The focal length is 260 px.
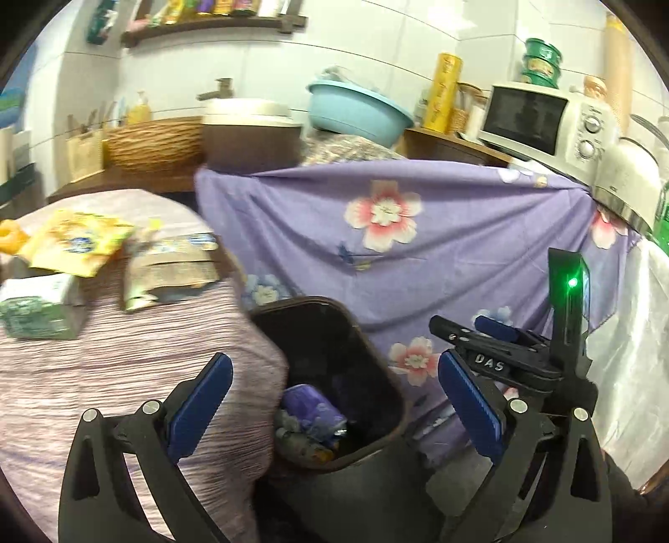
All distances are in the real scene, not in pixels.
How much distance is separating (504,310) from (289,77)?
40.93 inches

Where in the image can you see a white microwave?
[544,121]

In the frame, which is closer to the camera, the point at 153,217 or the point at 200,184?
the point at 153,217

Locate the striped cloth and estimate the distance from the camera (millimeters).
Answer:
[126, 368], 136 millimeters

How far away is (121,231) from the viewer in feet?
0.690

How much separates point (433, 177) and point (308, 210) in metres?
0.275

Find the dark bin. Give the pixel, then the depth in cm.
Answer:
[330, 376], 54.7 cm

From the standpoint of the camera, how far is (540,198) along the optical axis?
362 millimetres

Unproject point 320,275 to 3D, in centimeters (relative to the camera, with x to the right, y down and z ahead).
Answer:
(-3.5, -1.2, 60.1)

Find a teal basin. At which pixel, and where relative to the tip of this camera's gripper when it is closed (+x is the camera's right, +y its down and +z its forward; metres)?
(360,113), offset (0.065, -0.475, 0.442)

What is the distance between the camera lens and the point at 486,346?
0.157 m

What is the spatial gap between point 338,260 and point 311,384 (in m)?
0.311

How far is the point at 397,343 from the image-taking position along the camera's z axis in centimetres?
62.3

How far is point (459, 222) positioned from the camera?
0.458 metres

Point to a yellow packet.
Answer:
(80,247)

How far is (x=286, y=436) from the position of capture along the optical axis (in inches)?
18.70

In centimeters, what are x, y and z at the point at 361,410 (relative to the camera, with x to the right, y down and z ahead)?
(5.1, 25.6, 45.7)

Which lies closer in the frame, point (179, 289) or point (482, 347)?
point (482, 347)

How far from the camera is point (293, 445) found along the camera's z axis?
462 mm

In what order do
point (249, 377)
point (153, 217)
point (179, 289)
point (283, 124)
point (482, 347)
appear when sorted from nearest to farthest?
point (482, 347) < point (249, 377) < point (179, 289) < point (153, 217) < point (283, 124)

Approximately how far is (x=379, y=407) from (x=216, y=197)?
55.8 cm

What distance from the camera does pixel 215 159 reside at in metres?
0.504

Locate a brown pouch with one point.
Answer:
(172,276)
